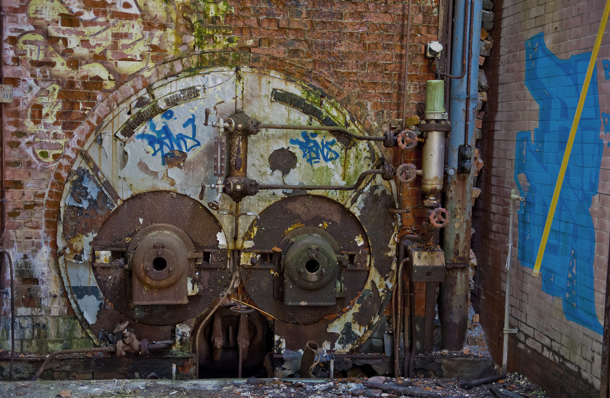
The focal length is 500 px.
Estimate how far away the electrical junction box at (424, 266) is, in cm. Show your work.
Edges: (408, 264), (444, 264)
True span ≈ 28.3 cm
Span in pixels = 444 - 408 = 36 px
Distance = focal length · true span / span in pixels = 500 · 28.3 / 36 = 393.1 cm
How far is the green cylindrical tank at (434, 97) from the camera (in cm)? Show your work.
Edges: (435, 79), (435, 119)
True span ≈ 30.7 cm
Span in pixels = 119 - 79 = 40 px
Distance = focal length · true span / span in pixels = 500 · 30.7 / 40 = 383.8 cm
